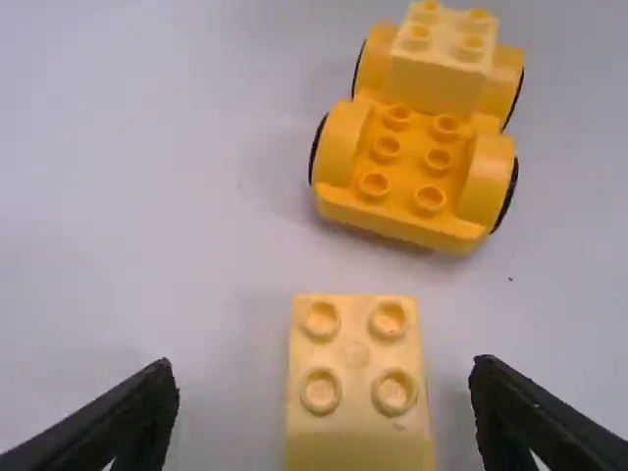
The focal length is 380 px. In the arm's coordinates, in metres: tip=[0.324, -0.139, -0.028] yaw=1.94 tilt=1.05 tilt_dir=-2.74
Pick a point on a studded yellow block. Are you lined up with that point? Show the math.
Studded yellow block: pixel (355, 433)
Going straight down, the gripper lands at: (324, 378)
Gap right in the picture ≈ 0.008 m
Gap up in the picture ≈ -0.014 m
Picture right, in the arm's axes = (cos(yaw), sin(yaw)) = (cos(1.94), sin(1.94)) = (-0.361, 0.933)
Picture up, in the arm's axes = (-sin(yaw), cos(yaw)) = (-0.933, -0.361)
Move = gap right × picture right + gap up × picture up = 0.008 × (-0.361, 0.933) + (-0.014) × (-0.933, -0.361) = (0.010, 0.013) m
New position = tip + move = (0.324, -0.139) + (0.010, 0.013) = (0.334, -0.126) m
Length of the move = √(0.010² + 0.013²) = 0.016 m
Lined up (within 0.02 m)? 0.016 < 0.02, so yes
